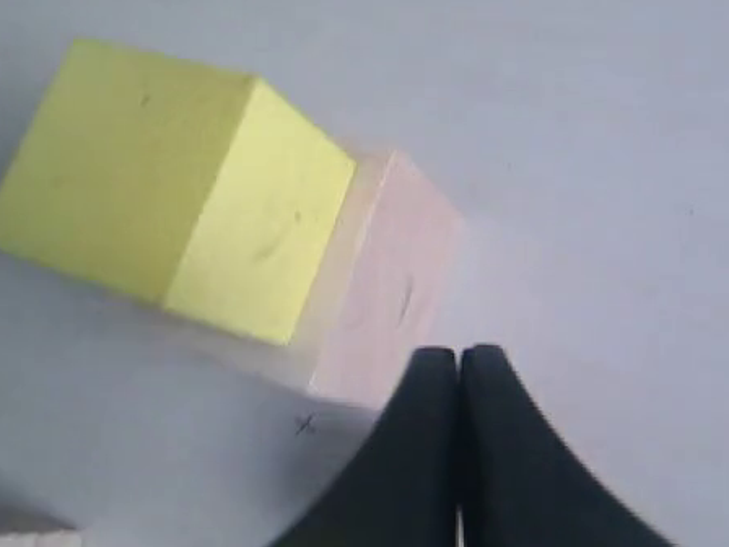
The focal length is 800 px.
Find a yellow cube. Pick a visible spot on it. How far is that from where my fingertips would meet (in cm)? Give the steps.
Where the fingertips would meet: pixel (458, 409), depth ≈ 12.0 cm
Yellow cube: pixel (170, 183), depth ≈ 18.5 cm
Forward = object depth - fingertip depth = 18.5 - 12.0 = 6.5 cm
Right of the fingertips ≈ -6.6 cm
Down from the fingertips ≈ -3.4 cm
Distance = sqrt(forward^2 + right^2 + down^2) = sqrt(6.5^2 + (-6.6)^2 + (-3.4)^2) = 9.9 cm
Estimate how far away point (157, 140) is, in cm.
19.1
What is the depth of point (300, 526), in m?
0.073
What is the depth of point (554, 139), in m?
0.310
